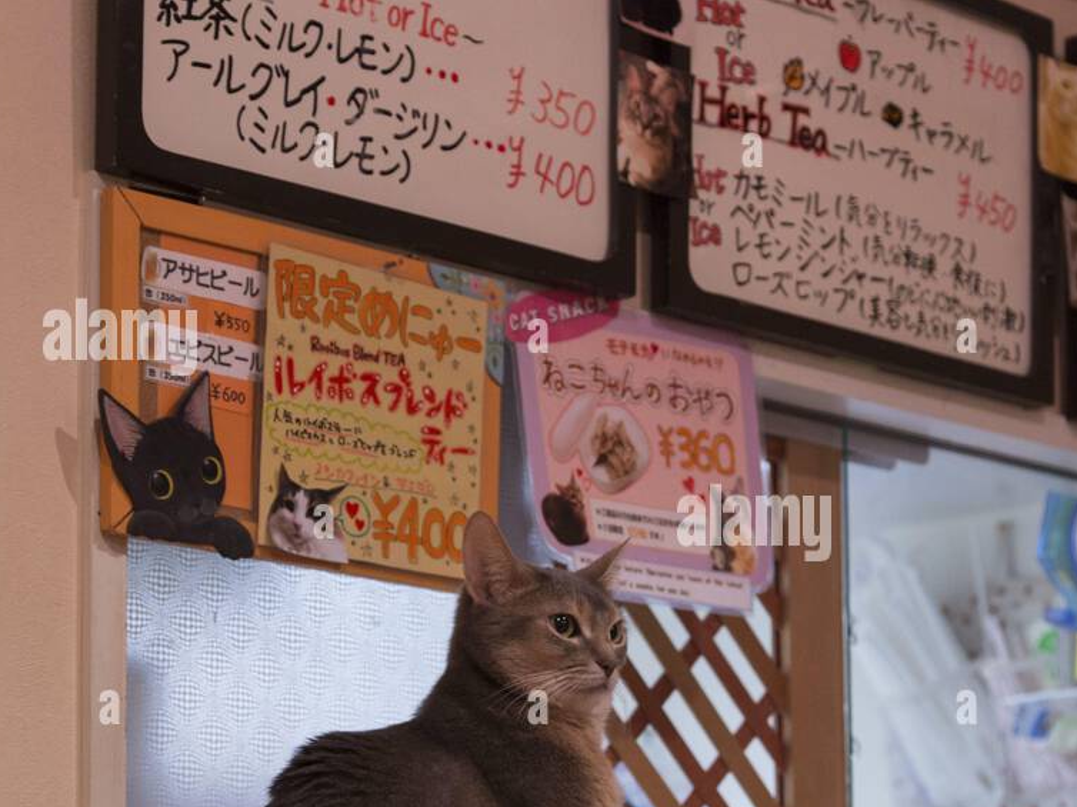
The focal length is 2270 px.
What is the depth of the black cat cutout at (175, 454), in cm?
180.4
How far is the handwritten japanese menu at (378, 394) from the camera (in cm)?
195.6
